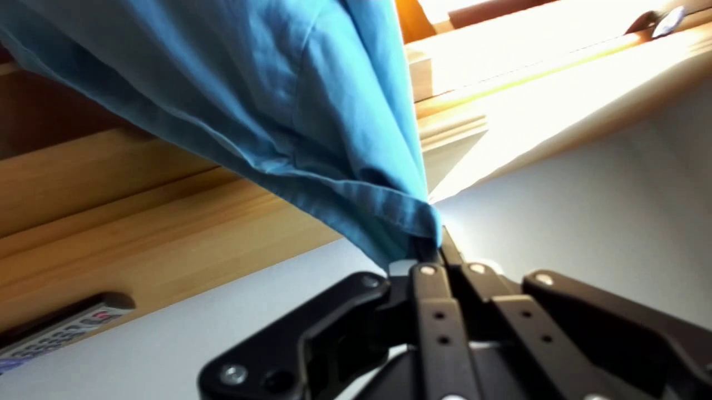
Taking 30 cm as the threshold, is the point at (668,222) beyond it from the camera? Write 1 for yes and 0 for no.
1
Looking at this photo, would you say the point at (165,343) is nearer to the camera than the point at (426,357)? Write 1 for yes and 0 for no.
0
Work out how far the point at (583,178) is from the camera's viewpoint. [centimetres]
60.9 cm
I want to know how far the point at (426,357) is from the point at (165,343). [centimetres]
48.9 cm
